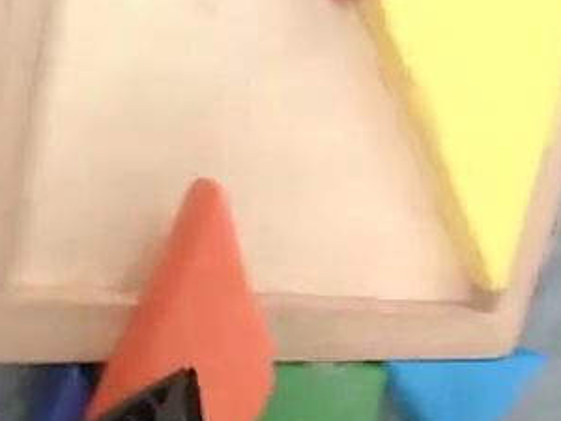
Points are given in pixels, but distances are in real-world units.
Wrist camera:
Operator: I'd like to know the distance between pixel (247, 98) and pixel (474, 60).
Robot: about 47 millimeters
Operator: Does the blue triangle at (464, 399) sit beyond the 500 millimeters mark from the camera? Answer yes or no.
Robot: no
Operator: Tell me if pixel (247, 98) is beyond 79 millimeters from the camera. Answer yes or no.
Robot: yes
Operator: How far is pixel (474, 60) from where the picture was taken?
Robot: about 164 millimeters
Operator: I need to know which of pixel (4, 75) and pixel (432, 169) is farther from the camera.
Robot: pixel (432, 169)
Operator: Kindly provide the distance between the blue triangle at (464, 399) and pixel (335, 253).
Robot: about 51 millimeters
